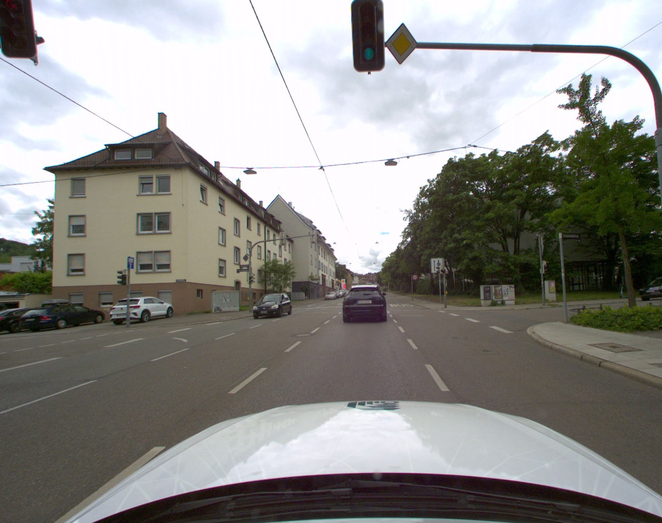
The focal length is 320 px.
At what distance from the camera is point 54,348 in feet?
36.5

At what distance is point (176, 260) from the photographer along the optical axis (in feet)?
82.1

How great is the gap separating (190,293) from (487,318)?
69.4 ft

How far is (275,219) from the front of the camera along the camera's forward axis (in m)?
57.2

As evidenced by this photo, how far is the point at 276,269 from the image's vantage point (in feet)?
131

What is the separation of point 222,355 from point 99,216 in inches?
946

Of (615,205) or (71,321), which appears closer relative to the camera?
(615,205)

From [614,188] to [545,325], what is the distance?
500 centimetres

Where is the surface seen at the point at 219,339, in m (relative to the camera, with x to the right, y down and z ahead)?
(-3.52, 2.52, 10.60)

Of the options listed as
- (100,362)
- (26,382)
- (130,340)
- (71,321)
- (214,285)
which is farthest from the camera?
(214,285)

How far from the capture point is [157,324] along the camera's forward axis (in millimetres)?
18875

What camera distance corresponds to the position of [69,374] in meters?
6.98

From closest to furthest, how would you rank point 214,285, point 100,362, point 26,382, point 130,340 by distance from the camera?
1. point 26,382
2. point 100,362
3. point 130,340
4. point 214,285

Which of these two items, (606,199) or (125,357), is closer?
(125,357)

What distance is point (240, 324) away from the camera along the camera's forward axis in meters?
15.5

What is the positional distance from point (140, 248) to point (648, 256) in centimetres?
4446

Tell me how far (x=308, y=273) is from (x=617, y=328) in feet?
162

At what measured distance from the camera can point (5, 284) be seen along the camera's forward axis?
33.8m

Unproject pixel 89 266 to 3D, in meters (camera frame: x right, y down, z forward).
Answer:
(-17.61, 0.47, 25.87)

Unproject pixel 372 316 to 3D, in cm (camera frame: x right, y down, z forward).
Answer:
(182, 231, 1315)

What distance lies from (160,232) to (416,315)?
2010 centimetres

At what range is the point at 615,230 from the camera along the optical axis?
925cm
